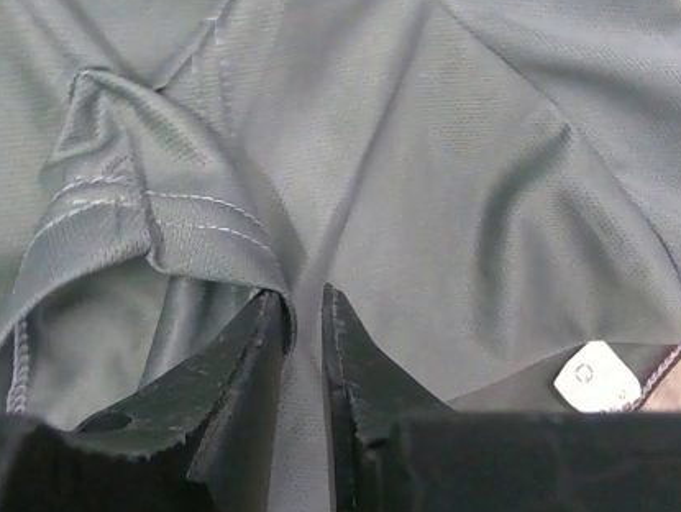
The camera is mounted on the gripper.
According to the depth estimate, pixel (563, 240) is 0.197 m from the camera.
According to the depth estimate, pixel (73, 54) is 0.151 m from the camera.
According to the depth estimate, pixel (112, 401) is 0.170 m from the camera.
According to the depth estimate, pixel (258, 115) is 0.158 m from the camera.
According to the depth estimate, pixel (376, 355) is 0.103 m from the camera.
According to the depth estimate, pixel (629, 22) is 0.191 m from the camera.
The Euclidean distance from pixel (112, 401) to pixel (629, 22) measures 0.183 m.
